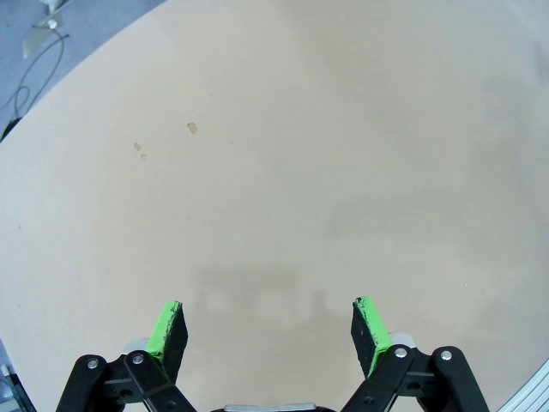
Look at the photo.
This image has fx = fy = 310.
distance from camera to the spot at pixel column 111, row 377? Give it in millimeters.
84 mm
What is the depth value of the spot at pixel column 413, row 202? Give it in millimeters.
238 mm
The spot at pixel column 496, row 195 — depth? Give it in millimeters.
229 mm
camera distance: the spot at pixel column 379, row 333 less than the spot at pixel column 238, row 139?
yes
